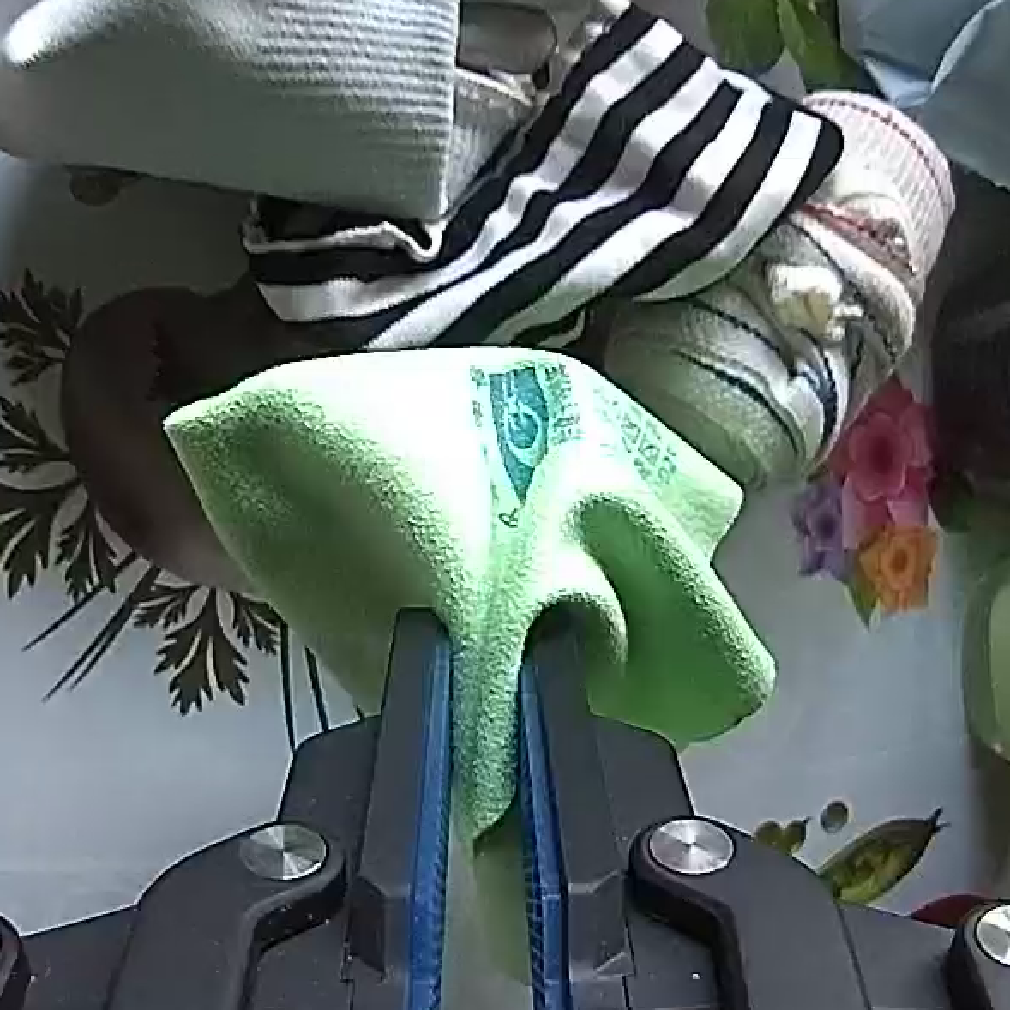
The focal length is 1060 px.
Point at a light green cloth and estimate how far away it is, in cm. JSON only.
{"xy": [480, 489], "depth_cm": 12.0}
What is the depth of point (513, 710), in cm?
10.9
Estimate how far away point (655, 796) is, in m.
0.090
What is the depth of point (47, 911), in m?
0.146
